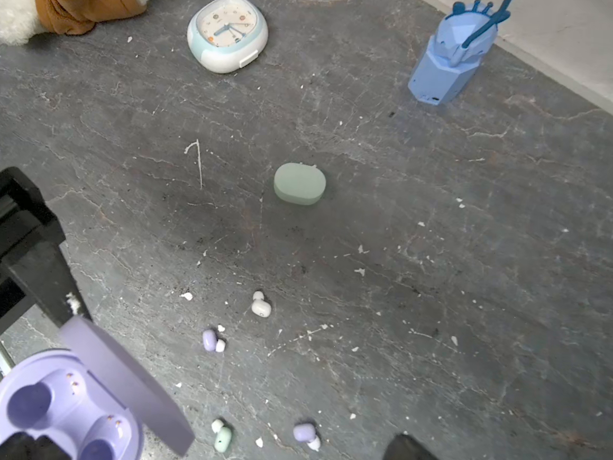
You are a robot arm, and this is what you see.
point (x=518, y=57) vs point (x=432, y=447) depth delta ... 184 mm
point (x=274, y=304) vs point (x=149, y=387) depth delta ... 282 mm
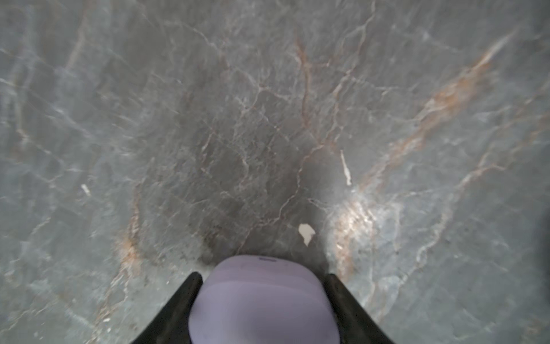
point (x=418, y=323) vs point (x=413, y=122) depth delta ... 21 mm
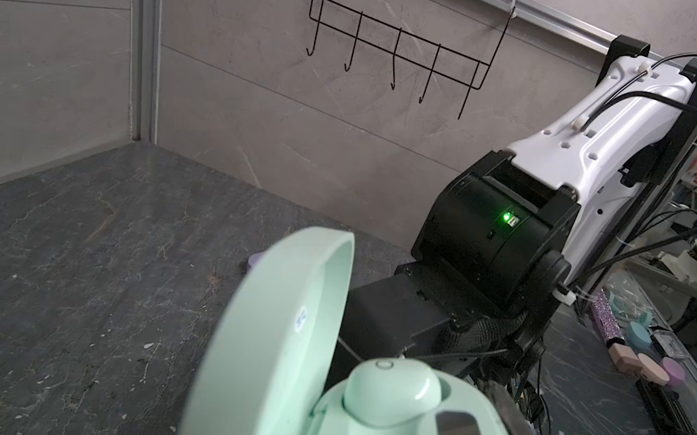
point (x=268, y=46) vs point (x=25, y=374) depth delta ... 323 mm
